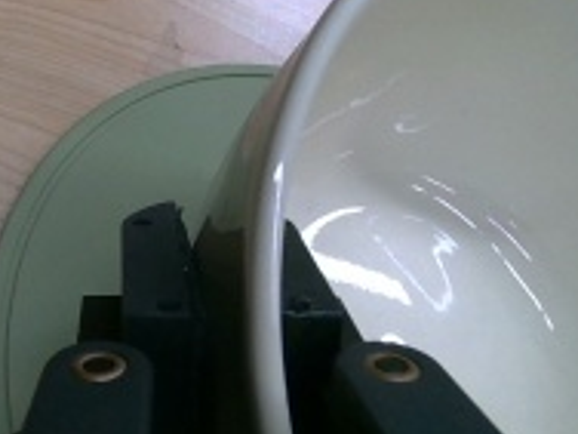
Could you work out the distance between the cream bowl at (554, 226) and the surface at (106, 53) (cm)? Not visible? Then just say "n/a".
Answer:
Looks like 12.3 centimetres.
Need depth of the surface at (404, 281) from the camera. (in cm)
Answer:
Depth: 17.0 centimetres.
how far apart the green plate at (109, 186) and the surface at (391, 72)
(in cm)
Not visible? Then just say "n/a".
Answer:
Estimated: 6.7 centimetres.
Camera distance of the surface at (293, 130) (cm)?
Answer:
I'd estimate 8.7 centimetres.
